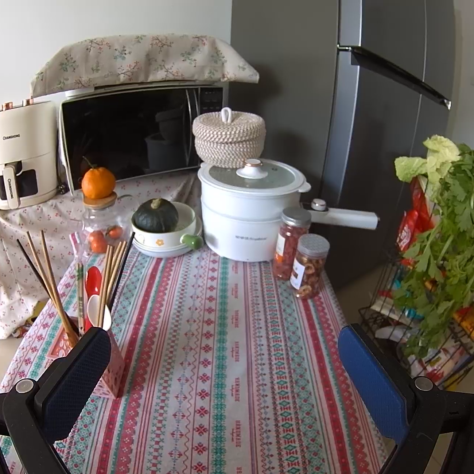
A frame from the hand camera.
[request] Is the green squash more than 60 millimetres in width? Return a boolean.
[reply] true
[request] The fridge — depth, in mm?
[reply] 517
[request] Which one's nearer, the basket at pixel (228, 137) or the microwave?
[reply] basket
